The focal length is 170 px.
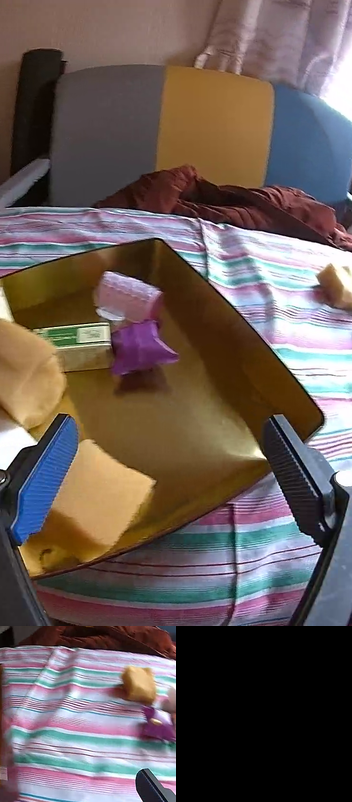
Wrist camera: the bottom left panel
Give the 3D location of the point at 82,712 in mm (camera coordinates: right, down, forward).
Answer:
(-8, -2, 278)

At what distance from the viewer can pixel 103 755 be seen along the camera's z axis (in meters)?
0.23

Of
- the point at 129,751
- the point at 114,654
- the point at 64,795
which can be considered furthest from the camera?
the point at 114,654

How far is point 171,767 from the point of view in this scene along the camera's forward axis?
0.21 meters

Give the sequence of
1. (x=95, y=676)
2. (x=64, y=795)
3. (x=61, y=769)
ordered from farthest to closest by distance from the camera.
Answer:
(x=95, y=676) → (x=61, y=769) → (x=64, y=795)

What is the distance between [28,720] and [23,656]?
0.809ft

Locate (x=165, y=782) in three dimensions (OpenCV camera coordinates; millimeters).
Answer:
(105, 88, 197)

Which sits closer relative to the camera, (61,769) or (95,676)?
(61,769)

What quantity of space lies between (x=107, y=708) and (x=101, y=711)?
0.038 feet

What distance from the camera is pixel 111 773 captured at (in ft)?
0.68

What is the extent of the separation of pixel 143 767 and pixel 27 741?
17.0cm

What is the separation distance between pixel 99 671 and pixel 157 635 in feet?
1.02

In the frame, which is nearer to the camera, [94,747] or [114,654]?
[94,747]

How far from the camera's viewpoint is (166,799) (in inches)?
2.91

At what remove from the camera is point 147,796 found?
9.2cm

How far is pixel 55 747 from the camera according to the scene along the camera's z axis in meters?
0.23

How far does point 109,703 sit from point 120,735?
65 mm

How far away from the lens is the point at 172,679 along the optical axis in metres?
0.36

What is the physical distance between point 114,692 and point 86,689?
2.07 inches

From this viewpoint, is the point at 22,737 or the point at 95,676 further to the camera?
the point at 95,676

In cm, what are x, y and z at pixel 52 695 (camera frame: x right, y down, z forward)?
(-6.7, -3.5, 31.8)

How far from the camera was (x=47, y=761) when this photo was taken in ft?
0.71

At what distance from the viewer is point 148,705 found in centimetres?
29.8
